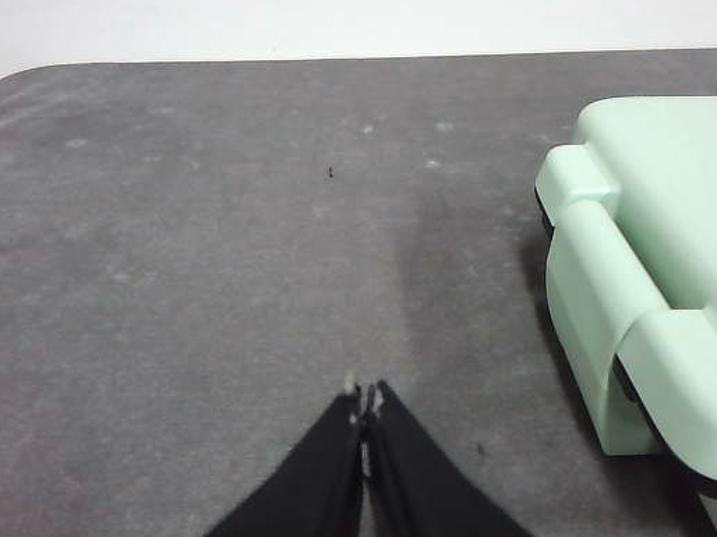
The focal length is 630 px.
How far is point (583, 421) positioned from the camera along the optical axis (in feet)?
0.87

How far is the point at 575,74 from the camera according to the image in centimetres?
61.5

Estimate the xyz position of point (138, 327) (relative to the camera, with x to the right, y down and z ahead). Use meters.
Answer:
(-0.111, 0.030, 0.323)

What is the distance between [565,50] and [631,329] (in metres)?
0.56

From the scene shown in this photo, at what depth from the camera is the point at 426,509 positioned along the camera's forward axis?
0.254 feet

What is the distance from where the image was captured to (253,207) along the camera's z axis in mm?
419

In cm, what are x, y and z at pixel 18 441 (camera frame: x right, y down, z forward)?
(-14.0, 7.1, 26.6)

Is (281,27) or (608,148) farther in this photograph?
(281,27)

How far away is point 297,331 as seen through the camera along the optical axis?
31.7 centimetres

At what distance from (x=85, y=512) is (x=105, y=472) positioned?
0.02 metres

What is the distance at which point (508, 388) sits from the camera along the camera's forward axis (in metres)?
0.28

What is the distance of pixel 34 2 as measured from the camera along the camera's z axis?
0.65 meters

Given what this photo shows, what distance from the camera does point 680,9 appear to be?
658mm

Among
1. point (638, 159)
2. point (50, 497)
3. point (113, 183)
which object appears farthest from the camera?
point (113, 183)

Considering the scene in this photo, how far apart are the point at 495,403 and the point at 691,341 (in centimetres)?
10.1

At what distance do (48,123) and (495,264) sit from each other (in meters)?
0.41

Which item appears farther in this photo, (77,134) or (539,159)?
(77,134)

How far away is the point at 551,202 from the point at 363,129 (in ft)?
0.86

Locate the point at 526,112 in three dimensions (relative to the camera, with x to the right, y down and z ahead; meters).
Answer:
(0.144, -0.134, 0.540)

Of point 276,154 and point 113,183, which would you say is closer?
point 113,183

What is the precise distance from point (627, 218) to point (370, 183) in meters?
0.21

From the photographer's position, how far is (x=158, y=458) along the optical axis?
0.844ft

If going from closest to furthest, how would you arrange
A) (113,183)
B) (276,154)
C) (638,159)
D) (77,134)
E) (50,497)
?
(50,497) < (638,159) < (113,183) < (276,154) < (77,134)
